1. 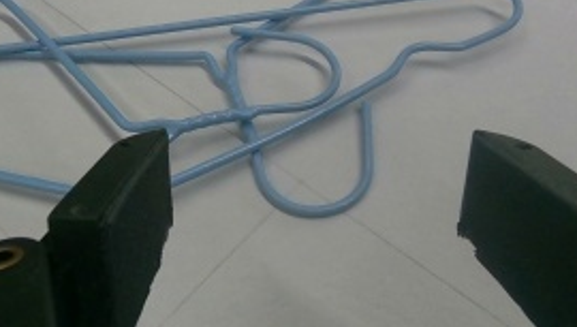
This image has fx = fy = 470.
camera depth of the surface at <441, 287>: 0.168 m
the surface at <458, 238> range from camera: 0.178 m
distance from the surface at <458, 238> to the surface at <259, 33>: 0.137 m
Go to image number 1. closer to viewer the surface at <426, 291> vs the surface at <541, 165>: the surface at <541, 165>
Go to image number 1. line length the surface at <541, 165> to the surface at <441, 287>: 0.092 m
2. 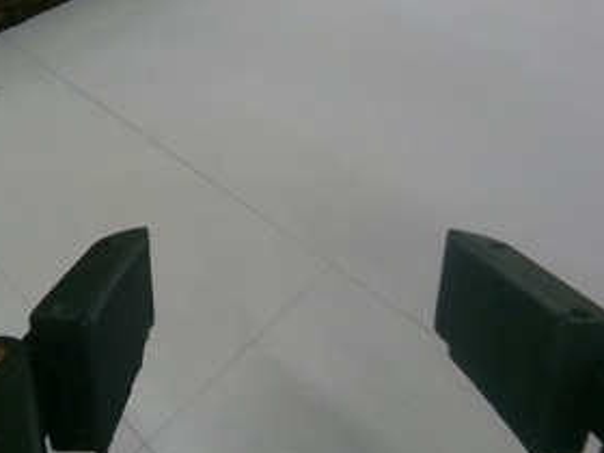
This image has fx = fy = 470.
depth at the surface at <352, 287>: 0.177 m
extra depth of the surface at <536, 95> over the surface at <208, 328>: 0.090 m
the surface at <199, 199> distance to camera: 0.204 m
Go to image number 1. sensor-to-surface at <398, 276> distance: 0.169 m
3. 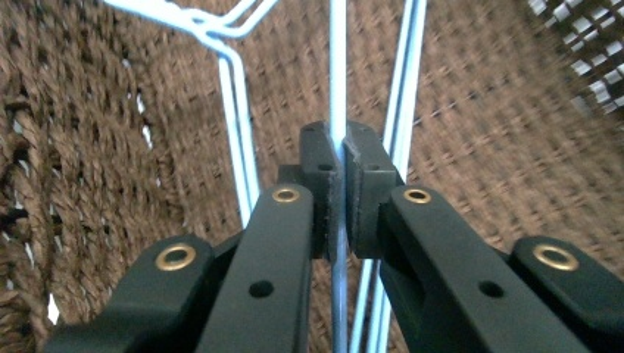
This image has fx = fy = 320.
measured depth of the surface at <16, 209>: 0.079 m
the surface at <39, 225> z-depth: 0.081 m
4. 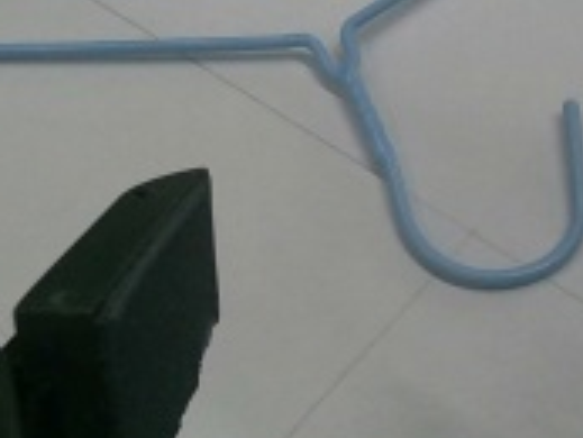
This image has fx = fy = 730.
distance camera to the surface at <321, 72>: 0.222 m
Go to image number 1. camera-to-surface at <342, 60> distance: 0.230 m
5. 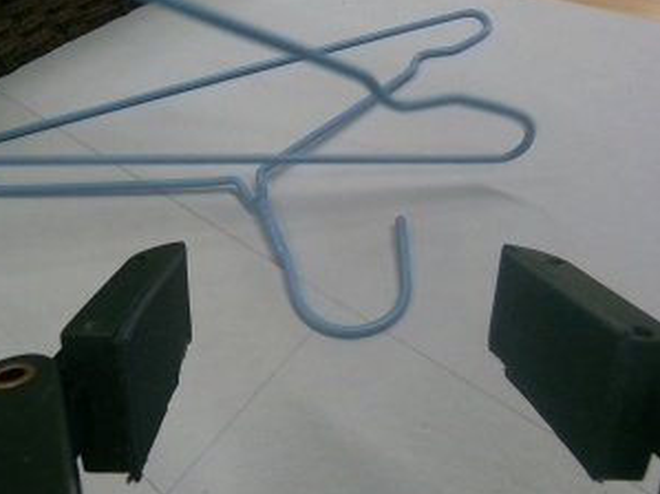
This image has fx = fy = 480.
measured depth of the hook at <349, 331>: 0.181 m
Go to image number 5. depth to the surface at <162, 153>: 0.252 m
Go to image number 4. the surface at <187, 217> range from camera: 0.093 m
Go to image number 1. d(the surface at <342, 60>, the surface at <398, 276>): 0.111 m
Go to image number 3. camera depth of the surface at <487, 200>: 0.174 m
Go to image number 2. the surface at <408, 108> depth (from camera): 0.246 m
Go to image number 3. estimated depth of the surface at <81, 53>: 0.149 m
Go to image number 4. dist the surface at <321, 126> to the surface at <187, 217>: 0.121 m
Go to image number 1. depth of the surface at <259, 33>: 0.236 m
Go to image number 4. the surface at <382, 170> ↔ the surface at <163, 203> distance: 0.111 m
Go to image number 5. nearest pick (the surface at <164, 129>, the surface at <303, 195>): the surface at <303, 195>
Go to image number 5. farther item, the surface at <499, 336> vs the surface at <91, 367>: the surface at <499, 336>
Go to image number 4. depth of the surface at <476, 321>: 0.167 m
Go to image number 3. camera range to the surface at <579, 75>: 0.185 m
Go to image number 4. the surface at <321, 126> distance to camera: 0.209 m
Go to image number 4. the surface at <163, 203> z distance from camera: 0.093 m
